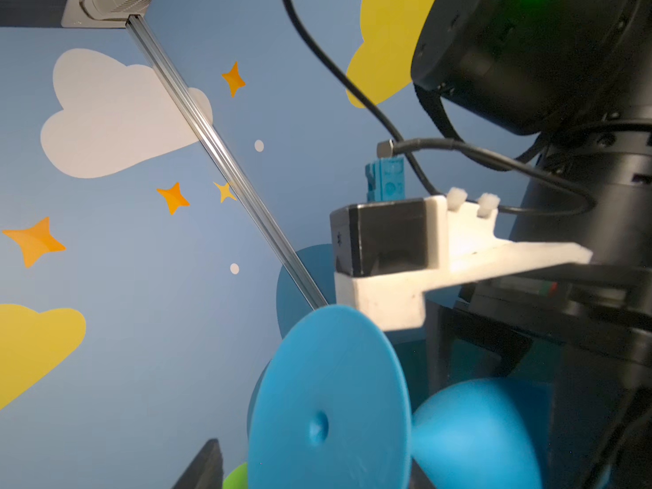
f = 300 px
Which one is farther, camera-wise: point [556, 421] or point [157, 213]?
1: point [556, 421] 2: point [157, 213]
2
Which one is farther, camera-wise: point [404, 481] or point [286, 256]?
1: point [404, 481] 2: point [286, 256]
2
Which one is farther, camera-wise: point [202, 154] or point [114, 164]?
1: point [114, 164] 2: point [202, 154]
2
